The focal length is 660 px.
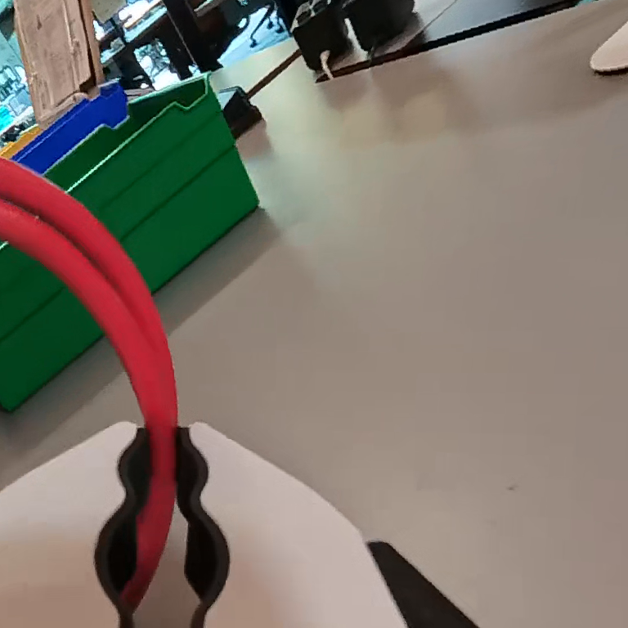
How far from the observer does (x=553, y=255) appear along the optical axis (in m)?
0.31

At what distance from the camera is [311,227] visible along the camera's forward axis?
0.47 metres

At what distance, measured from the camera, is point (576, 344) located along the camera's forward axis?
26.0 cm

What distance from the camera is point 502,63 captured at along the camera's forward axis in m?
0.54

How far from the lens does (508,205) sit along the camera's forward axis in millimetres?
367

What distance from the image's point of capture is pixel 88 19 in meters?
1.23

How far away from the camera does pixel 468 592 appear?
0.619 ft

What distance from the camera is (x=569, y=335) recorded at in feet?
0.87

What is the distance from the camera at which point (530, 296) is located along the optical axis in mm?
297
